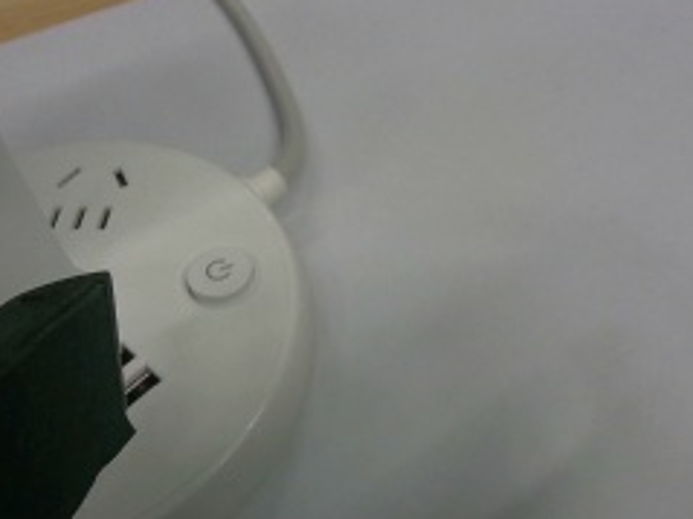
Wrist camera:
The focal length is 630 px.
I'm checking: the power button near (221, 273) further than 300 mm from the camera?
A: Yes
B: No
B
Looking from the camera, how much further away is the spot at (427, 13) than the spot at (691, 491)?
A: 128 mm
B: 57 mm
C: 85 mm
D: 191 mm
A
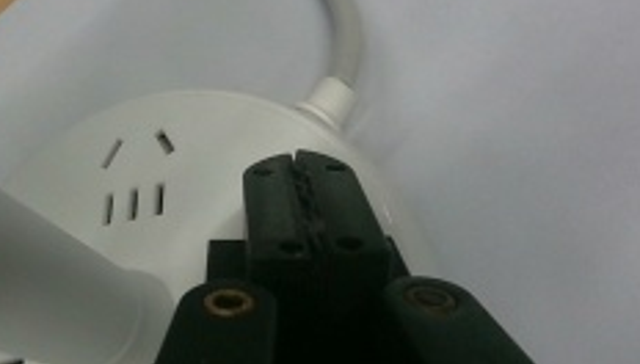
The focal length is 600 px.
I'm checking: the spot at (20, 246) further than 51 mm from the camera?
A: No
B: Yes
B
